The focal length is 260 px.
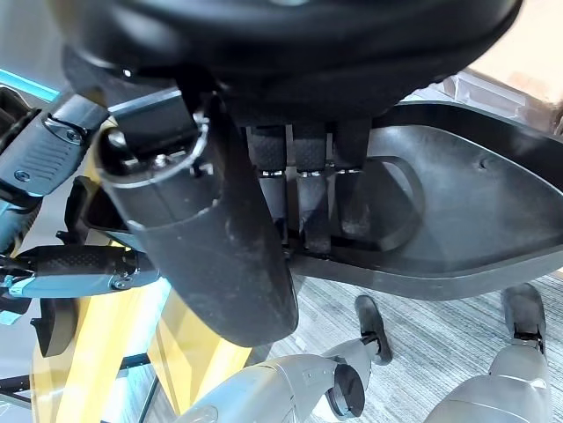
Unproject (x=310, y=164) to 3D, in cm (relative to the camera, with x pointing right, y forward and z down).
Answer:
(1.2, 10.6, -2.2)

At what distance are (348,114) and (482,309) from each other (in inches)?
29.24

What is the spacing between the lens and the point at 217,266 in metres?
0.064

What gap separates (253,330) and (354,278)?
50mm

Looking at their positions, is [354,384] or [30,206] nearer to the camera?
[30,206]

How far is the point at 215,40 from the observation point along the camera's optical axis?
44 mm

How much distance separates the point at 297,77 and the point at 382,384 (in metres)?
0.869

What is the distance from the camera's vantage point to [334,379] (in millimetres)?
430

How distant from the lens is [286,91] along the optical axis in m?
0.058

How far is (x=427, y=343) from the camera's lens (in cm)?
67.3

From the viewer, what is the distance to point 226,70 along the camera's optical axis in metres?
0.050

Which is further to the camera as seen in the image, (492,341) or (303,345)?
(303,345)

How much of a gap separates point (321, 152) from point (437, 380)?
2.534 feet

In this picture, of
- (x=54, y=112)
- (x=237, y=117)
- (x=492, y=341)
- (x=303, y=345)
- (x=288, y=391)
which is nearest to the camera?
(x=237, y=117)

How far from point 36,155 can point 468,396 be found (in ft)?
1.291

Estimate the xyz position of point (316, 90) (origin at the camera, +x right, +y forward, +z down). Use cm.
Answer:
(0.8, 5.7, -2.8)

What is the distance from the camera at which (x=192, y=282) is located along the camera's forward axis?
0.218 feet

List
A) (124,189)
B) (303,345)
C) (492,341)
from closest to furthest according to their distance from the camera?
(124,189) < (492,341) < (303,345)

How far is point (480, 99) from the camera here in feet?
1.255

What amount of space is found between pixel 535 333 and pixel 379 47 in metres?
0.750

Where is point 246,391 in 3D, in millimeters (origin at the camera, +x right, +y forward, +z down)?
(-40, 313, 203)

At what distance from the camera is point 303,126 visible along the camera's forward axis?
10.1cm

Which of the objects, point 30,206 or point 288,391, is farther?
point 288,391
